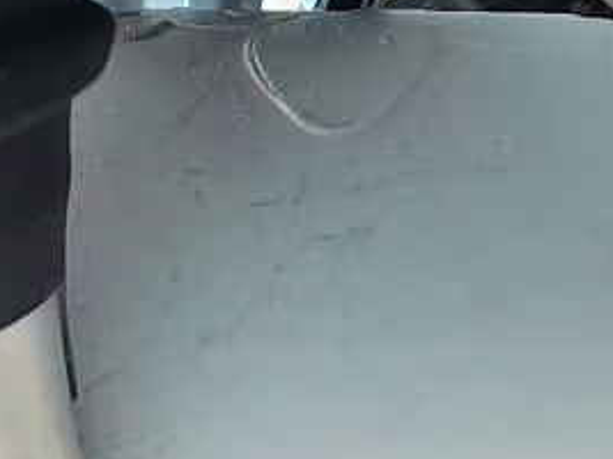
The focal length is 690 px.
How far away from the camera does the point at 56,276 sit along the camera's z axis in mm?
65

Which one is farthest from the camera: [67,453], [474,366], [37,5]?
[474,366]

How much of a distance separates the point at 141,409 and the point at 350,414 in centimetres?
2.8

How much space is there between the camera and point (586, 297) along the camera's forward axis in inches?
4.08

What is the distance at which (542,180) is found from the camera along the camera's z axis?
0.10 m

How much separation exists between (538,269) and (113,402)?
2.27 inches

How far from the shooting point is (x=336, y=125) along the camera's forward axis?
93mm

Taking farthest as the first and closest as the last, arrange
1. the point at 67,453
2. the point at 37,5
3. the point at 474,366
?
the point at 474,366 > the point at 67,453 > the point at 37,5

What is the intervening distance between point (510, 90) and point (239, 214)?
42 mm

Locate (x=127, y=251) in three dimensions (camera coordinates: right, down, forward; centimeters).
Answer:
(-2.2, 0.3, 8.4)

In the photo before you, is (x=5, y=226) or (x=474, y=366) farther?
(x=474, y=366)

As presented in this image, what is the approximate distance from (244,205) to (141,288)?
0.054ft

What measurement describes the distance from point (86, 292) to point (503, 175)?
56mm

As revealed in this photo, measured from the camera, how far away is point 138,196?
8.5 cm

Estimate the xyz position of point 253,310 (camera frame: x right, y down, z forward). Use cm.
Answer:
(-0.7, 1.0, 8.8)

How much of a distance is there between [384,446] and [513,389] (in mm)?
18

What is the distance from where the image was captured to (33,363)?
0.211 feet

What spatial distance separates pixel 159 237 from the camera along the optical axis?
0.279 ft

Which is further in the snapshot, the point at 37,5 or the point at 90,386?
the point at 90,386

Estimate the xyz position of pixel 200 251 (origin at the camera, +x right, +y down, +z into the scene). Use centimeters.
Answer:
(-1.3, 0.3, 8.6)

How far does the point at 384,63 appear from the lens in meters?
0.10

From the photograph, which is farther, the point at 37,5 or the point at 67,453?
the point at 67,453

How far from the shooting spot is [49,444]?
0.07 m
